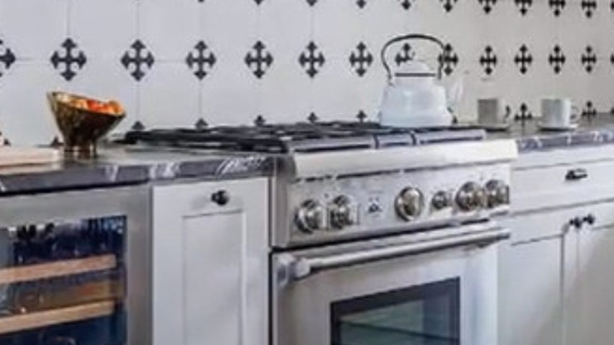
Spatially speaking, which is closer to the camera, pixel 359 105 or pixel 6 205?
pixel 6 205

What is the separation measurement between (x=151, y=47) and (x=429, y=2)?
116 centimetres

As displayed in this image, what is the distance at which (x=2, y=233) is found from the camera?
247 cm

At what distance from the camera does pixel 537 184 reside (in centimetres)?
372

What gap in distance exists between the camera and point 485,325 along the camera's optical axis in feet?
11.4

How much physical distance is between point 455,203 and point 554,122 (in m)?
0.86

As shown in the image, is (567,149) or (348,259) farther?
(567,149)

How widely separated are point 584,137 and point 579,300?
0.46m

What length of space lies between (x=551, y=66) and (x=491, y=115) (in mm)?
732

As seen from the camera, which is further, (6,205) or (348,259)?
(348,259)

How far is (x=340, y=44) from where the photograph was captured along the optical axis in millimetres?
3969

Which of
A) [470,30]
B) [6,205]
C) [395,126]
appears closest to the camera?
[6,205]

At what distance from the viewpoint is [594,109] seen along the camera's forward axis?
5.06 m

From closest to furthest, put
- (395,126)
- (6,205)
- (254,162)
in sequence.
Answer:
(6,205)
(254,162)
(395,126)

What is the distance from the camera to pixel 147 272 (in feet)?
8.83

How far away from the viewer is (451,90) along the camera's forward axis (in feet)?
12.7

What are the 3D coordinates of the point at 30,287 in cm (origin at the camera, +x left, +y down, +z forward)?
(50, 21, 256)

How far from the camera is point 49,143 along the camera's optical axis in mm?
3212

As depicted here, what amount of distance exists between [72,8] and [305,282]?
0.87 metres

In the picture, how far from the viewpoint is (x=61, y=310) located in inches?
103

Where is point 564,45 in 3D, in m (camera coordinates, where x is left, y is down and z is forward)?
(-0.91, -0.45, 4.90)

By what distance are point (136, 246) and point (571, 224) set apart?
62.5 inches

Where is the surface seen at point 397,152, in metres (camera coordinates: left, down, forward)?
(-0.20, -0.04, 3.15)
